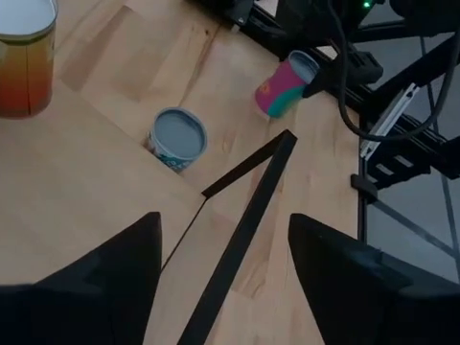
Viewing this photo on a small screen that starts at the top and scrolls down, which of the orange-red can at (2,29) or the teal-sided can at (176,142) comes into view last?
the teal-sided can
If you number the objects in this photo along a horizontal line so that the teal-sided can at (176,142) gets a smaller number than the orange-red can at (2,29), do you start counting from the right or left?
right
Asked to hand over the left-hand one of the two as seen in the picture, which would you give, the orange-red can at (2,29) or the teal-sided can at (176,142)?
the orange-red can
